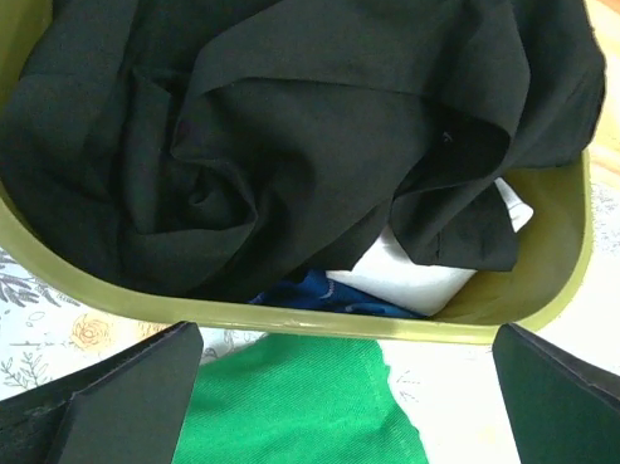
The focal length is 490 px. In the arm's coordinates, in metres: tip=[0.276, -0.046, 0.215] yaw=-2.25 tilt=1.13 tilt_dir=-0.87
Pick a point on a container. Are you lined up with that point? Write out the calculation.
Container: pixel (330, 321)
Going straight down, the gripper lands at: (306, 340)
Gap right in the image ≈ 0.009 m
Gap up in the image ≈ 0.007 m
Image right, in the arm's axes = (cos(yaw), sin(yaw)) = (cos(-2.25), sin(-2.25)) = (-0.628, -0.778)
Image up, in the arm's axes = (-sin(yaw), cos(yaw)) = (0.778, -0.628)
Move = gap right × image right + gap up × image up = 0.009 × (-0.628, -0.778) + 0.007 × (0.778, -0.628) = (0.000, -0.011) m
Target = tip + move = (0.276, -0.046) + (0.000, -0.011) = (0.276, -0.057) m
Length of the move = √(0.000² + (-0.011)²) = 0.011 m
Lined up (within 0.02 m)? 0.011 < 0.02, so yes
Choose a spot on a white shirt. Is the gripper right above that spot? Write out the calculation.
White shirt: pixel (411, 276)
Going straight down, the gripper lands at: (306, 340)
Gap right in the image ≈ 0.067 m
Gap up in the image ≈ 0.038 m
Image right, in the arm's axes = (cos(yaw), sin(yaw)) = (cos(-2.25), sin(-2.25)) = (-0.628, -0.778)
Image up, in the arm's axes = (-sin(yaw), cos(yaw)) = (0.778, -0.628)
Move = gap right × image right + gap up × image up = 0.067 × (-0.628, -0.778) + 0.038 × (0.778, -0.628) = (-0.013, -0.076) m
Target = tip + move = (0.276, -0.046) + (-0.013, -0.076) = (0.263, -0.122) m
Length of the move = √((-0.013)² + (-0.076)²) = 0.077 m
Lined up (within 0.02 m)? 0.077 ≥ 0.02, so no
